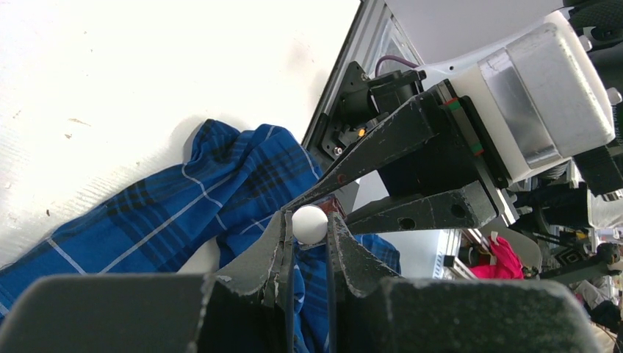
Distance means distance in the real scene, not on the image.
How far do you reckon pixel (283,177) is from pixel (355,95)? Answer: 24.1cm
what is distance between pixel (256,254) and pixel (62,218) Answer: 27.4cm
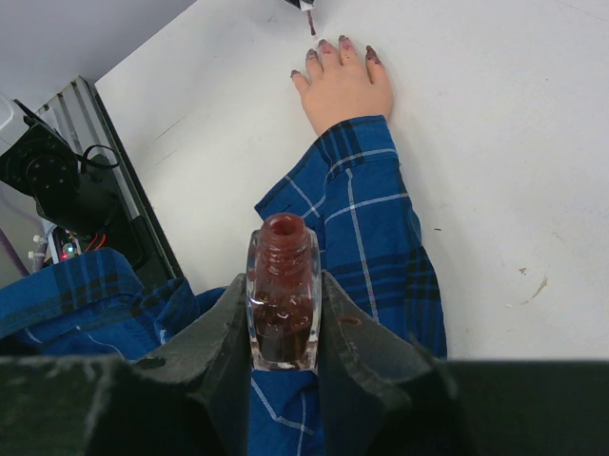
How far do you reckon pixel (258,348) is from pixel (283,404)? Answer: 15.8cm
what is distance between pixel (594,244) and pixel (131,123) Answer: 52.8cm
